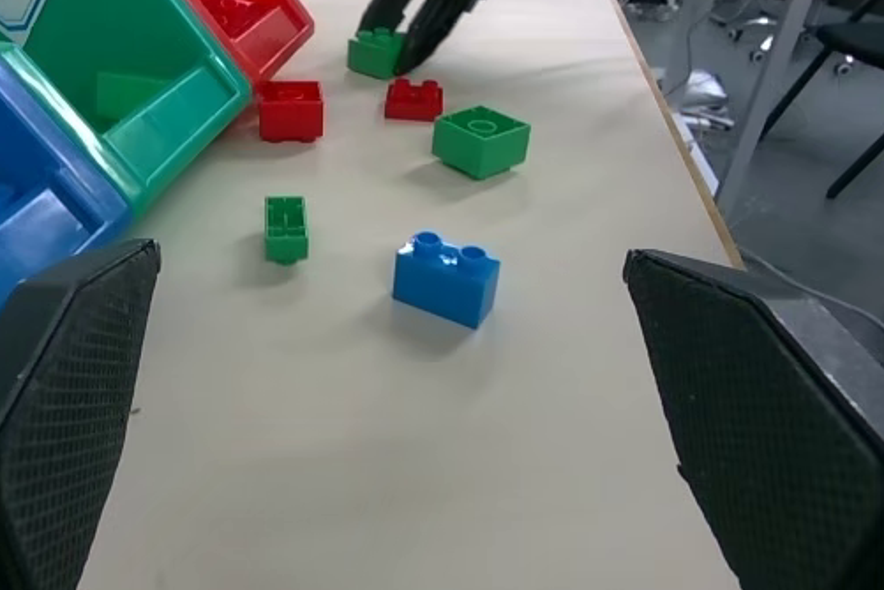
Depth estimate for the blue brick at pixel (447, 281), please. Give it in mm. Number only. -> 234
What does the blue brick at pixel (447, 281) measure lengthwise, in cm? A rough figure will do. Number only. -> 4
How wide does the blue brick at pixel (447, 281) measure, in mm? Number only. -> 24
